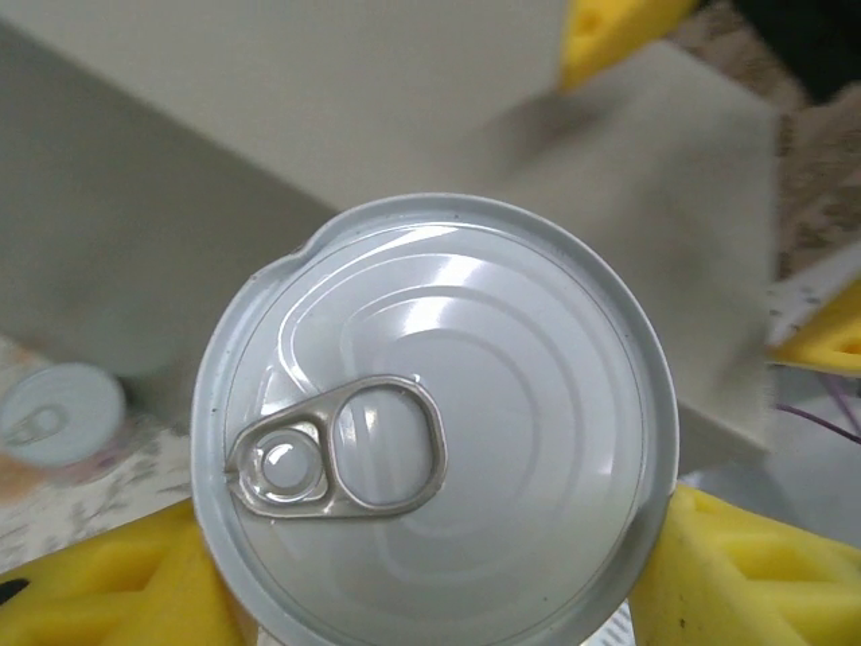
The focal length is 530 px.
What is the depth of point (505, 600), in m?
0.08
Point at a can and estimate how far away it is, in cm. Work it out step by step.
Position in the image: (435, 420)
Endpoints: (193, 419), (677, 419)
Size in pixels = 677 - 193 = 484 px
True size ≈ 7.5 cm
Distance from the camera = focal length × true size / size in pixels = 530 × 7.5 / 484 = 8.2 cm
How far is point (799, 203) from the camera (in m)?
0.68
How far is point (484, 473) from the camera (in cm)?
8.1
